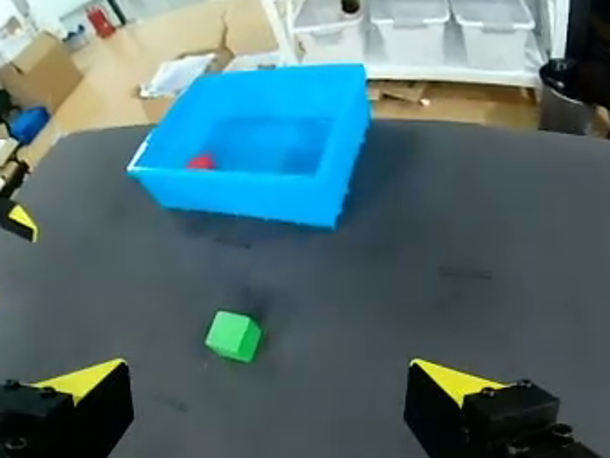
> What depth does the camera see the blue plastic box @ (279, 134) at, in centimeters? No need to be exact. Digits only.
44
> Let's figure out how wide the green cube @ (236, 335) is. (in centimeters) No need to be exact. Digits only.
4
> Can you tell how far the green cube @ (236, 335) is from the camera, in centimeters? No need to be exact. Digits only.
28
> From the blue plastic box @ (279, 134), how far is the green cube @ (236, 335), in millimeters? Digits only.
252
